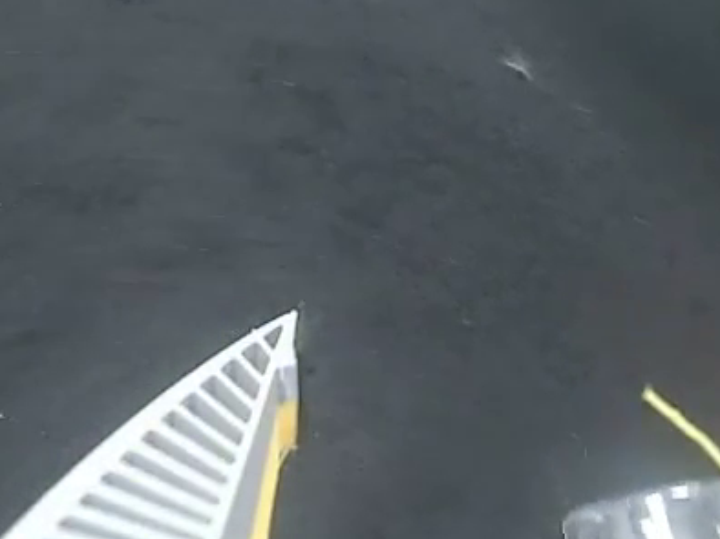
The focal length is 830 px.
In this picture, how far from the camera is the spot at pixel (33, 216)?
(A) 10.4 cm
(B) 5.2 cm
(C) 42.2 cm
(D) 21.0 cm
D
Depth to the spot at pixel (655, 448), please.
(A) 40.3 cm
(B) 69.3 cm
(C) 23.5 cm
C
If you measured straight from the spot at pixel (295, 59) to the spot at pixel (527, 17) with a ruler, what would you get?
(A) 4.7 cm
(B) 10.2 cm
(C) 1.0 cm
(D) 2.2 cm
B
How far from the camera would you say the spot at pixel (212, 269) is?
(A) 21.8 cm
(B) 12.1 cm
A
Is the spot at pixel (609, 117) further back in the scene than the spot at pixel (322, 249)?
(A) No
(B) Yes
B
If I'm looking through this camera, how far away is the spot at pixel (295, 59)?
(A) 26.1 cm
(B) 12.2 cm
A
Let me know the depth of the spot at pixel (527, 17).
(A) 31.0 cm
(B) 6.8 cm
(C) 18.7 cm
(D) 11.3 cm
A
